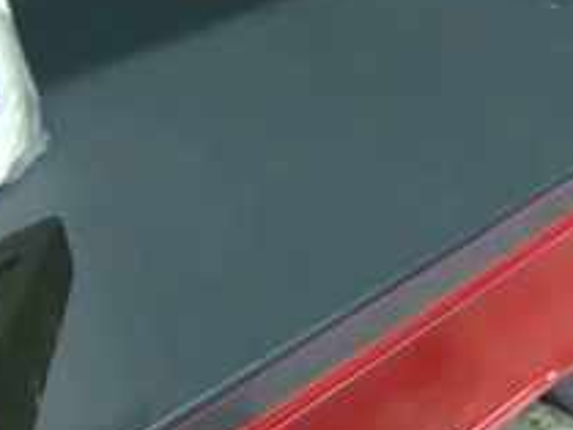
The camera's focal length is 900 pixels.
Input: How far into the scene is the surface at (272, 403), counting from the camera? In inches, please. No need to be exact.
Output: 8
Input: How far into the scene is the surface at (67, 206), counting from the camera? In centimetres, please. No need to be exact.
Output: 25
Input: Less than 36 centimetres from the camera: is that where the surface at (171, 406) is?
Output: yes
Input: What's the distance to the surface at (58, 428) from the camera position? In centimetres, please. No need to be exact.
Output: 19
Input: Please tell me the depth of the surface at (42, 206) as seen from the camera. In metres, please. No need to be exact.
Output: 0.25
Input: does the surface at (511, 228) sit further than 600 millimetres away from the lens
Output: no
